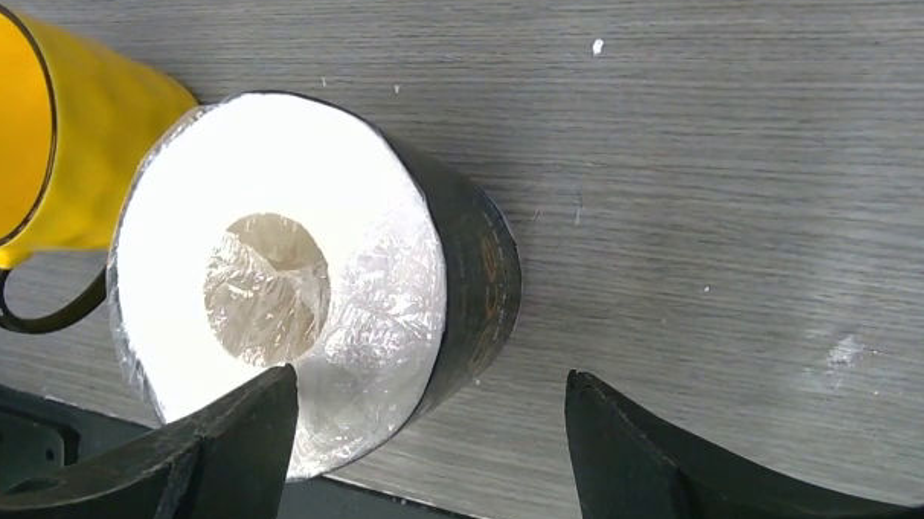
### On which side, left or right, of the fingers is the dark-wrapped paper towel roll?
Left.

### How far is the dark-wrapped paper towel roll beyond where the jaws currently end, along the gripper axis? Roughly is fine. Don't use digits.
Three centimetres.

